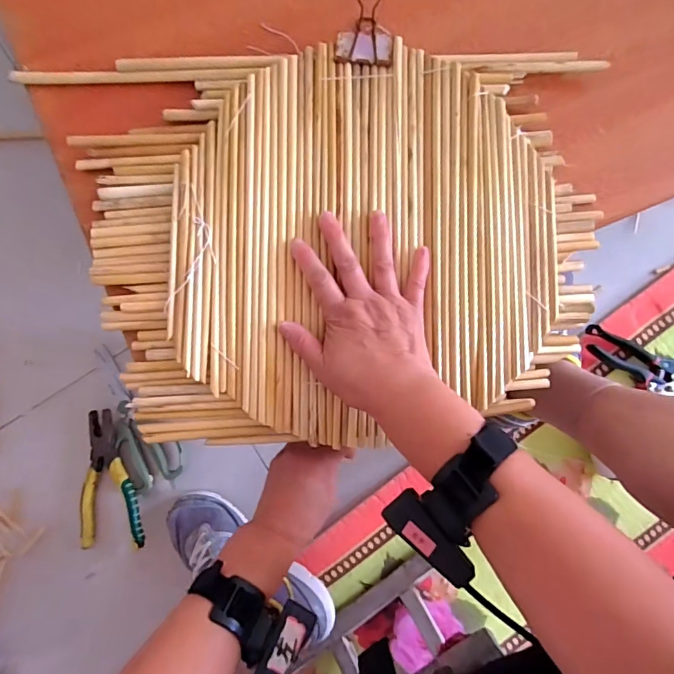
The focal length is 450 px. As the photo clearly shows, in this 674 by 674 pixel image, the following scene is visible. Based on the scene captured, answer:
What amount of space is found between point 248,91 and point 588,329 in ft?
1.732

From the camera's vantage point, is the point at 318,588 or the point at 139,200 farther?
the point at 318,588

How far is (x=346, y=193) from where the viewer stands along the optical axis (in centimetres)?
39.5

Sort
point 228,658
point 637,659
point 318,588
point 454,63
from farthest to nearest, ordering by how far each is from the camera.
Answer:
1. point 318,588
2. point 454,63
3. point 228,658
4. point 637,659

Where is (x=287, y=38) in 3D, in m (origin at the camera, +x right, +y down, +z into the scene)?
(-0.045, -0.273, 0.413)

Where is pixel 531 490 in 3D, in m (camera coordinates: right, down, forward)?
(0.120, 0.095, 0.281)

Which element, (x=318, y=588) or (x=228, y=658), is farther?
(x=318, y=588)

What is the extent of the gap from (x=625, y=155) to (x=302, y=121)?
300mm

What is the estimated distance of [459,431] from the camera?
0.309 m

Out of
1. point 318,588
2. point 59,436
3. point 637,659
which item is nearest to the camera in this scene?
point 637,659

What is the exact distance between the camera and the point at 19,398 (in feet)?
2.084

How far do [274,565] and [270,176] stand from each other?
336 millimetres

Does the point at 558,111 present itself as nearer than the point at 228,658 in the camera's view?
No

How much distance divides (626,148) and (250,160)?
346 mm

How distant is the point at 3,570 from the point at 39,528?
72mm

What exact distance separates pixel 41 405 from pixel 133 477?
0.559 ft

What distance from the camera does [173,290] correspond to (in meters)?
0.384

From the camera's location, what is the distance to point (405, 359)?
0.351 meters

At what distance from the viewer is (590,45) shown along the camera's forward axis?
16.71 inches

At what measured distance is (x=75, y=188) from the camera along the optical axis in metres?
0.411

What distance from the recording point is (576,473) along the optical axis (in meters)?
0.634

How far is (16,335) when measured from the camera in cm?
63.9

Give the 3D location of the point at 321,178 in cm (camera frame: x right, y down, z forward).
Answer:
(-1.4, -13.8, 39.5)
